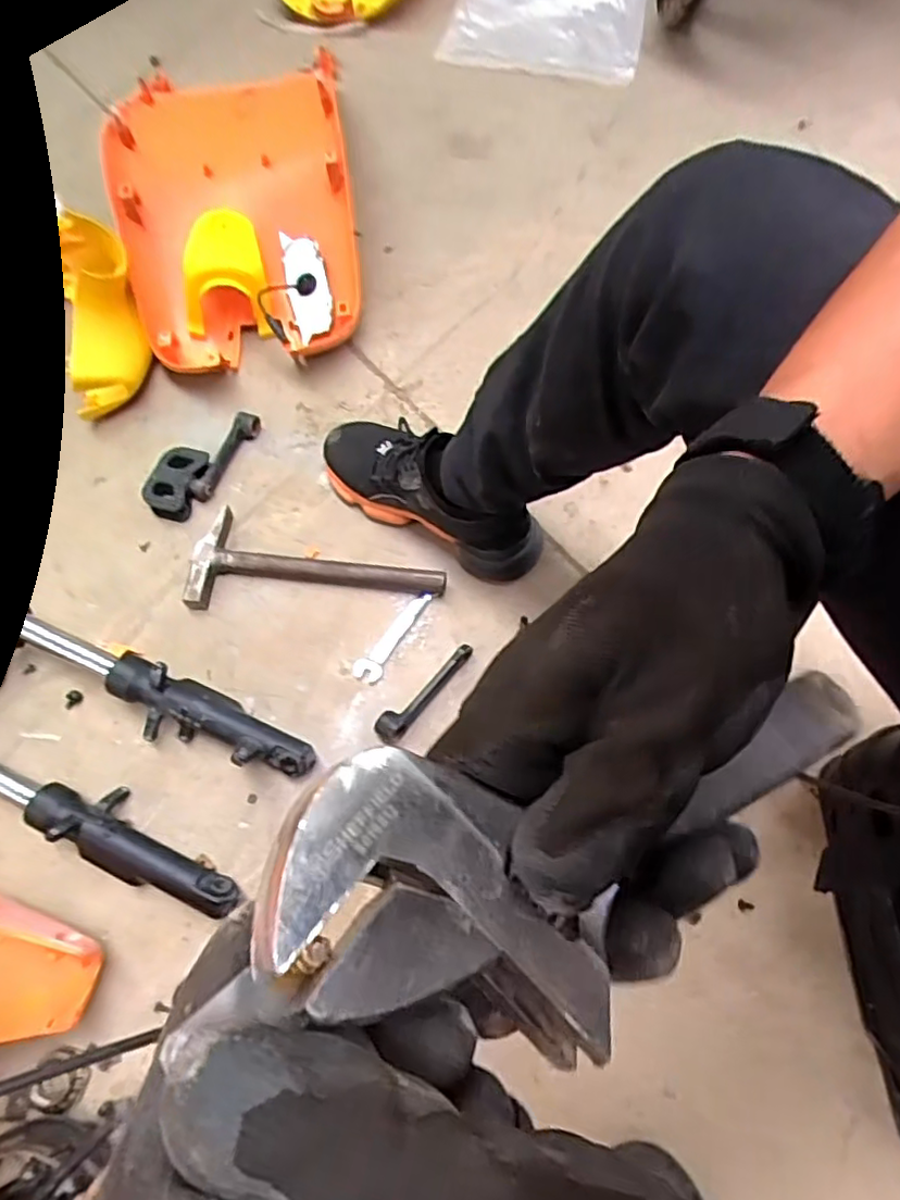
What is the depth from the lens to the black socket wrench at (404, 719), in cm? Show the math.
Edges: (464, 644), (380, 741)
Actual span parallel to the image plane ≈ 12.7 cm
Apparent span = √((464 − 380)² + (741 − 644)²) = 128 px
Focal length ≈ 690 px
Distance = focal length × actual span / apparent span = 690 × 12.7 / 128 = 68.5 cm
